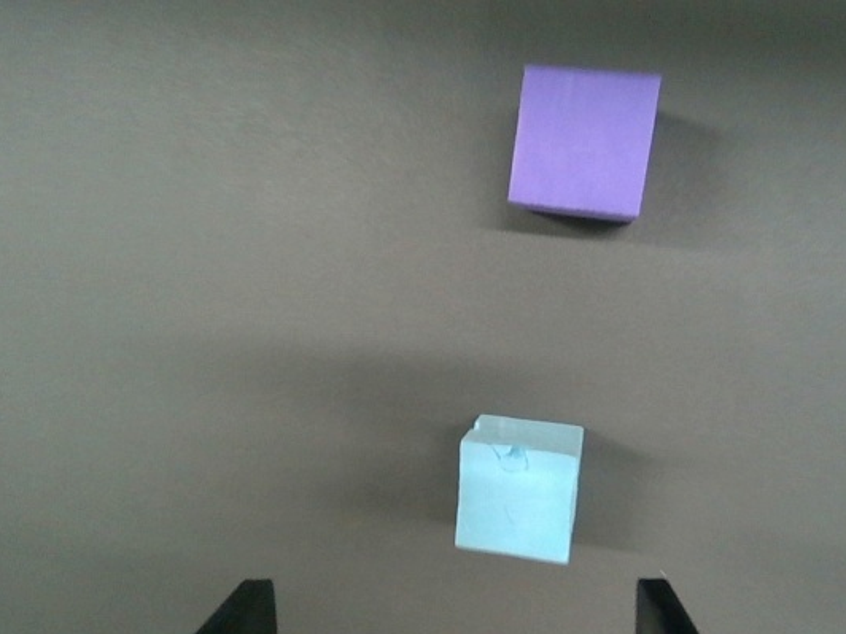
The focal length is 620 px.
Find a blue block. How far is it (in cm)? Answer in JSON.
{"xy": [517, 491], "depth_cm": 31.7}
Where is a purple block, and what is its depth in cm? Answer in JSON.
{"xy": [584, 140], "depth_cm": 27.6}
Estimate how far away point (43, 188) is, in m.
0.40
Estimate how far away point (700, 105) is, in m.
0.32
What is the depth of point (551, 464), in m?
0.31
